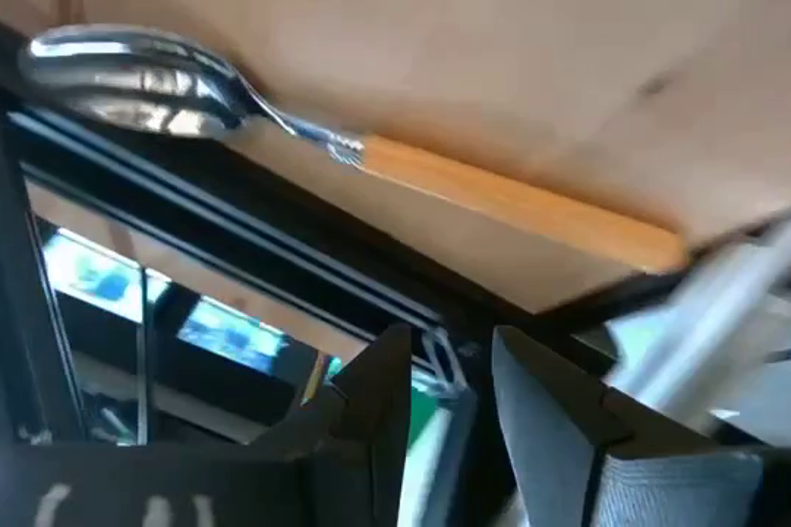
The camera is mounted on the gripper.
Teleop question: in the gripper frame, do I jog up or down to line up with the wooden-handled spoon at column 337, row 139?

up

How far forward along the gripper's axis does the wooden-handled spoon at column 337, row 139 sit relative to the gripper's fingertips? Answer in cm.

6.7 centimeters

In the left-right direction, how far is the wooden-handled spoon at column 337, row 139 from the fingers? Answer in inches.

1.4 inches to the left

